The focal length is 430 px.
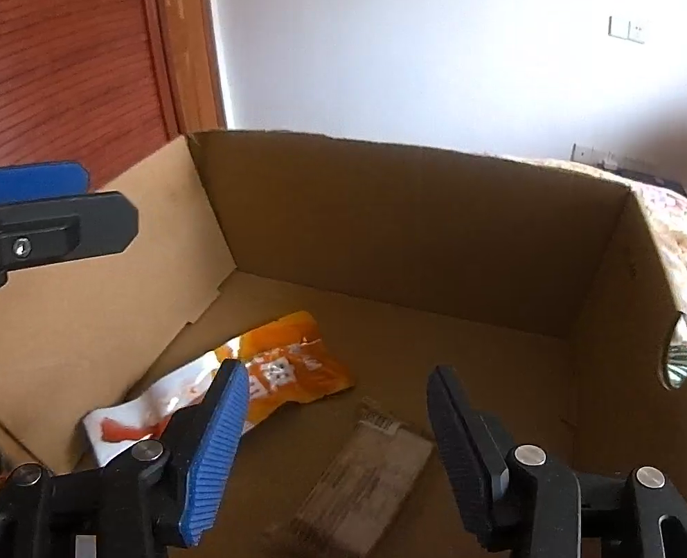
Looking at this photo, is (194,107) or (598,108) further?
(194,107)

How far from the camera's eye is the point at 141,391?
0.260 m

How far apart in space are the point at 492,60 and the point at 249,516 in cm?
184.7

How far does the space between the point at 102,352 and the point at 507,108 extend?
185.4 cm

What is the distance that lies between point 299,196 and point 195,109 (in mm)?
1925

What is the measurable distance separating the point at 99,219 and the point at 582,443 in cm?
23.7

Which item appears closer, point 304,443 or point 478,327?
point 304,443

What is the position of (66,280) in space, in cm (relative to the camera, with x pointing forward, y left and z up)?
(20.9, 16.0, -0.2)

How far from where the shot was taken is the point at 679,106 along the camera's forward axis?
4.279ft

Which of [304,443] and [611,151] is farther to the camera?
[611,151]

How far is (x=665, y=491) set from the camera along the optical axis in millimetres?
59

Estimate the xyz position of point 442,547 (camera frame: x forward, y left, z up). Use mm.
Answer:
(175, -48, -132)

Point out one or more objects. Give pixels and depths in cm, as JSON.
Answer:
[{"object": "brown wrapped bar", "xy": [356, 500], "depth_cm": 18.4}]

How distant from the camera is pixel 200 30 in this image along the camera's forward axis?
174.7 centimetres

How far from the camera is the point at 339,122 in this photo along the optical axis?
2009mm

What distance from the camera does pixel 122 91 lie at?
90.9 cm

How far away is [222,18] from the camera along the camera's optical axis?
183.2cm

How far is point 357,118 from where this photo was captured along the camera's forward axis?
1.966 m
